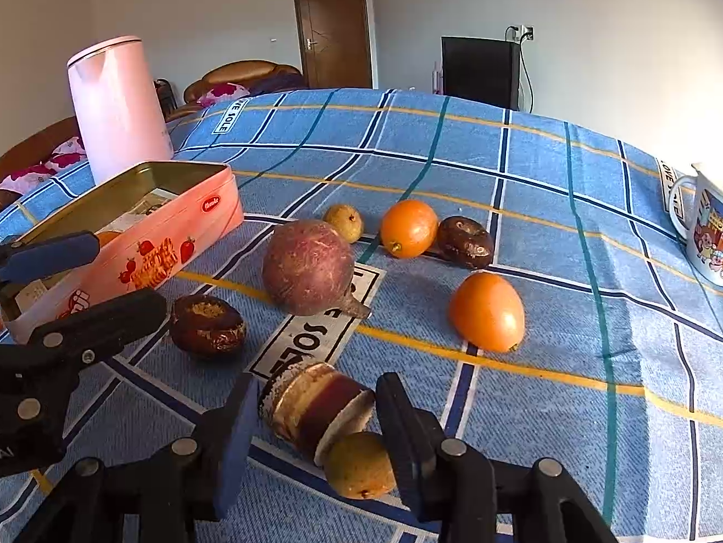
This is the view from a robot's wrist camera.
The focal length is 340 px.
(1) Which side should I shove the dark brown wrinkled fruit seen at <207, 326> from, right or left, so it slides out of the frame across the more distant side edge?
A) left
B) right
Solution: A) left
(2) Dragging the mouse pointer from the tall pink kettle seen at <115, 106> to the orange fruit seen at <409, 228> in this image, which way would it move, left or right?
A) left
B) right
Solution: B) right
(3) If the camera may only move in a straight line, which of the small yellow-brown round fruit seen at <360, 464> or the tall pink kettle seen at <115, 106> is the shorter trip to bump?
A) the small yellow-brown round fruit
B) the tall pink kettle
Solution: A) the small yellow-brown round fruit
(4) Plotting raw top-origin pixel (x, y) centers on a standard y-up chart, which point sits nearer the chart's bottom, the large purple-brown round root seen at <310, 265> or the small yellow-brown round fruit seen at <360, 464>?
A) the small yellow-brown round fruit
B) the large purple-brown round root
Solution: B) the large purple-brown round root
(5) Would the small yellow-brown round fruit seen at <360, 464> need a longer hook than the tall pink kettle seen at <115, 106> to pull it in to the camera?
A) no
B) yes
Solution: A) no
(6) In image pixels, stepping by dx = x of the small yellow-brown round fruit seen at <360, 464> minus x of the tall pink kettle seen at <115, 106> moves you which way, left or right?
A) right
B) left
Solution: A) right
